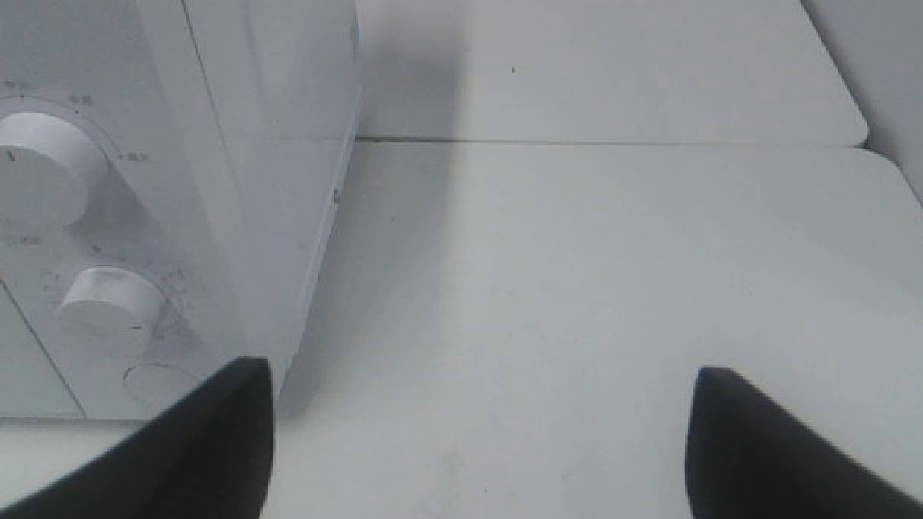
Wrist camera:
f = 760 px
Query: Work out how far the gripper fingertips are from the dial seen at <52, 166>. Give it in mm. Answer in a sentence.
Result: Measured at the fingertips, my distance to the dial seen at <52, 166> is 196 millimetres.
